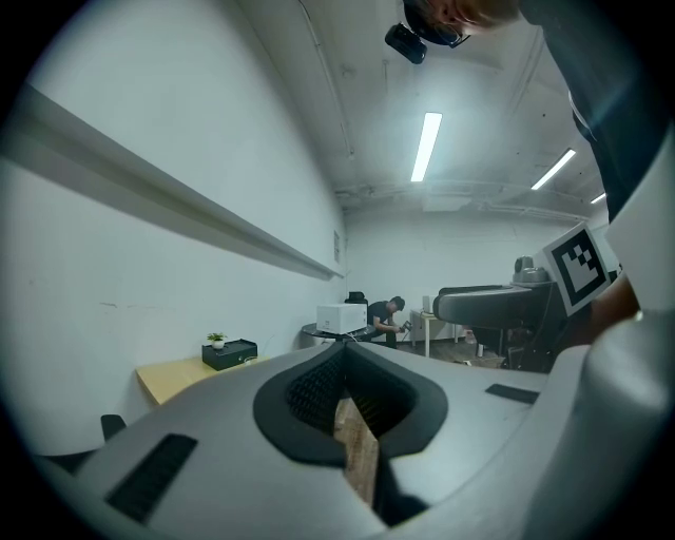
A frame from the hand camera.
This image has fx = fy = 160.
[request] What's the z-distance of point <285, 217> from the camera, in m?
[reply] Approximately 1.23m.
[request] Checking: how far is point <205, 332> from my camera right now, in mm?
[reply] It's roughly 648mm from the lens.
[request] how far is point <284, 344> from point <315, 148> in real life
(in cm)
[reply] roughly 249cm
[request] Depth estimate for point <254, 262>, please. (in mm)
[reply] 1084mm or so.
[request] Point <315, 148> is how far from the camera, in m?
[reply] 1.91m from the camera.
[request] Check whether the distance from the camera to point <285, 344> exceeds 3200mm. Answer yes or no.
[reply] No.
